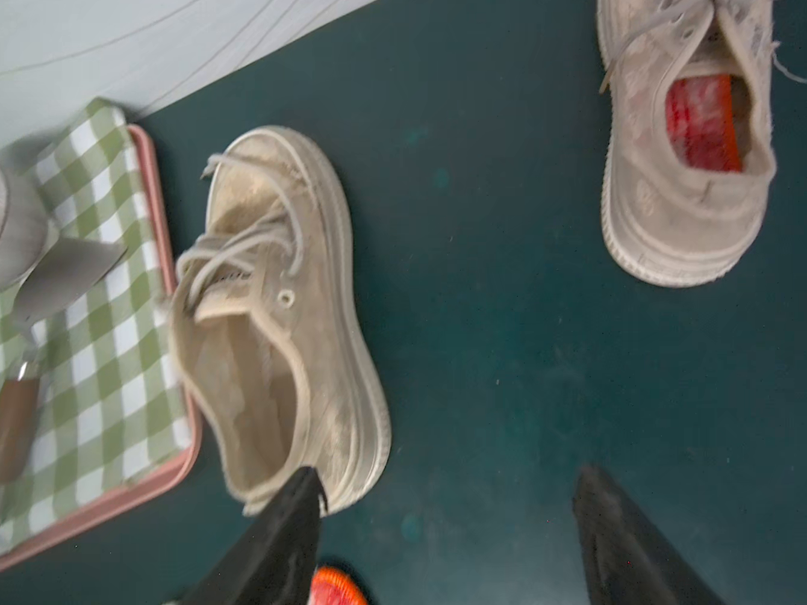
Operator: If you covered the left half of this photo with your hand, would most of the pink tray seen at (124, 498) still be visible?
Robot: no
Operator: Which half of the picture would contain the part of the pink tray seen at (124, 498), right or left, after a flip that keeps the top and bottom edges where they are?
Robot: right
